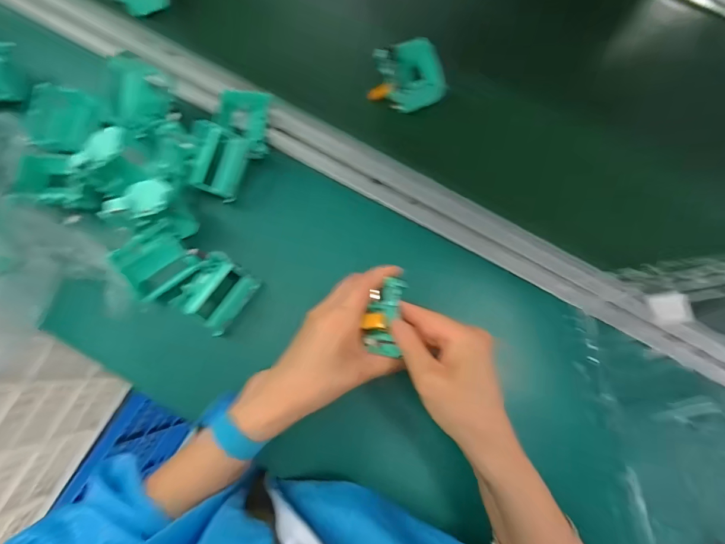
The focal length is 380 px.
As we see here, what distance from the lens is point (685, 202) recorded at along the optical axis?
509 mm

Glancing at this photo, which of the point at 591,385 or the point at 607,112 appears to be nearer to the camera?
the point at 591,385

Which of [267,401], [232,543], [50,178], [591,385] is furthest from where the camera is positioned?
[50,178]

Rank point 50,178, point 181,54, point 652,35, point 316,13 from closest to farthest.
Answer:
point 50,178 < point 181,54 < point 652,35 < point 316,13

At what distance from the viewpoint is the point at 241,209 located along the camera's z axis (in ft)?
1.407

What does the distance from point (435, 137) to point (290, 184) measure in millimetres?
429

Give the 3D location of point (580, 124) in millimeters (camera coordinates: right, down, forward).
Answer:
(352, -238, 613)

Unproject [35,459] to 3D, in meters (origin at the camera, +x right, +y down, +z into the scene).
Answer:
(-0.473, 0.271, 0.549)

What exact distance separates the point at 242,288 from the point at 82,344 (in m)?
0.183

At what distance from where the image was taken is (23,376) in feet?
1.487

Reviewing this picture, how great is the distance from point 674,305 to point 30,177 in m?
0.712

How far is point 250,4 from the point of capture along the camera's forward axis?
2.081 ft

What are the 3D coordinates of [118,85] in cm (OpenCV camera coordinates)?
(-24.6, -18.8, 38.3)

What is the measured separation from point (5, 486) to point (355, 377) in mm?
558

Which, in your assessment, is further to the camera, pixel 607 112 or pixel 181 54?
pixel 607 112

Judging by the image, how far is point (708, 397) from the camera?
15.09 inches

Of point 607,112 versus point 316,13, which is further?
point 316,13

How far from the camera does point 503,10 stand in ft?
2.197

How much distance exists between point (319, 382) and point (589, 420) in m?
0.287

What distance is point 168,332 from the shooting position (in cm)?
42.9

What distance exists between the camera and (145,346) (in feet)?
1.376

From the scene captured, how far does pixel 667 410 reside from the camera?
38.1 centimetres

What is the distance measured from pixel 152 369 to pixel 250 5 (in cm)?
59.5
